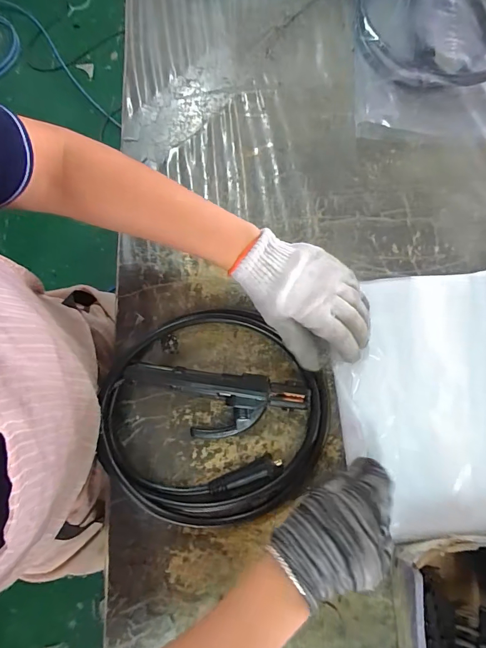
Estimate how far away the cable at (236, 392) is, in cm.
40.3
